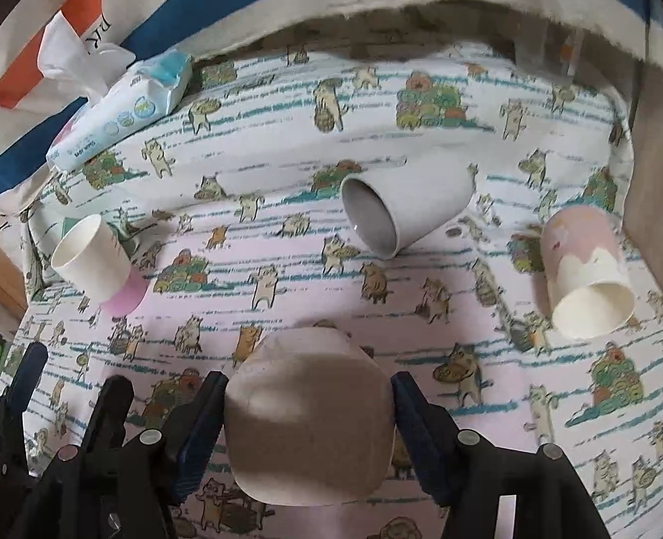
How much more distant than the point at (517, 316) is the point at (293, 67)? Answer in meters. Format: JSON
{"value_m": 0.059}

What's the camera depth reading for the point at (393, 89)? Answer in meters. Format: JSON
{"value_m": 0.253}

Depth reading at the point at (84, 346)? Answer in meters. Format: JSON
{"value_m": 0.276}

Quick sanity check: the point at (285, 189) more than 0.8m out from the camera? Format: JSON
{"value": false}

